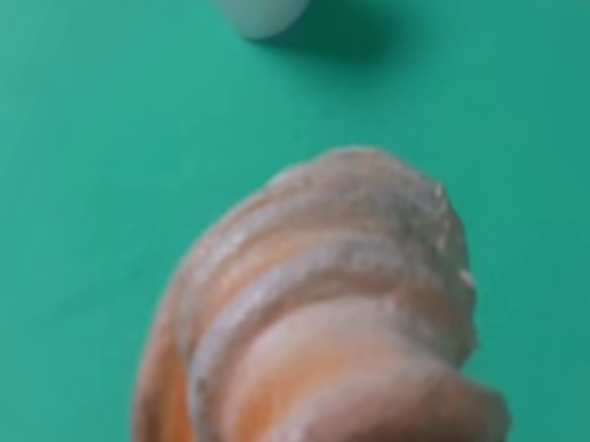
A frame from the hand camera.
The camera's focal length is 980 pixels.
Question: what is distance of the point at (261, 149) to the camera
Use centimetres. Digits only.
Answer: 49

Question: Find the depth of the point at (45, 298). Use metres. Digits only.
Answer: 0.50

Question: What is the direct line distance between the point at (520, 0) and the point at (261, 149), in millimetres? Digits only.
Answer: 142

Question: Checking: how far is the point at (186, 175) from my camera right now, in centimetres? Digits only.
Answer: 50

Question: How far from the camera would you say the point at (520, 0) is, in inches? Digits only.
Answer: 18

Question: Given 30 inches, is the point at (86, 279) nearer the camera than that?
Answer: Yes

